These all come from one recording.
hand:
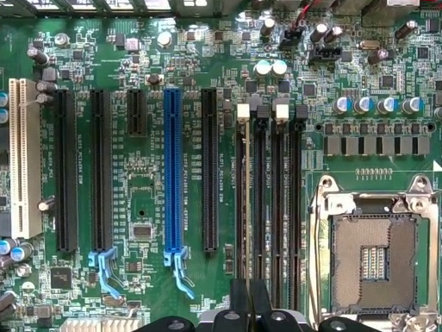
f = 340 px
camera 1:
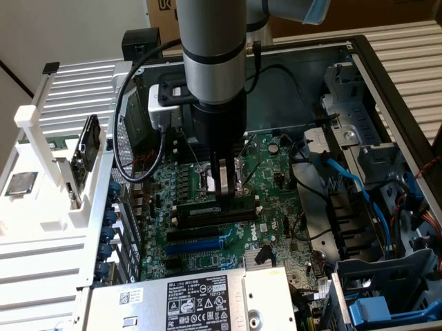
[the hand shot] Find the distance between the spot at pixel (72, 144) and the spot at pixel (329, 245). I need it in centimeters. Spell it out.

sixteen centimetres

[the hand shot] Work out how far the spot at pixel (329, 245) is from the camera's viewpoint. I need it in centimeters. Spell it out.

twenty centimetres

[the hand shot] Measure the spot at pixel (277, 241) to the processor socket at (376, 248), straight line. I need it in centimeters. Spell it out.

six centimetres

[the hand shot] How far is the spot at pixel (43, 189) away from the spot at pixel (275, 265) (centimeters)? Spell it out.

fourteen centimetres

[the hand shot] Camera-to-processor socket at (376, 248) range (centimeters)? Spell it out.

twenty centimetres

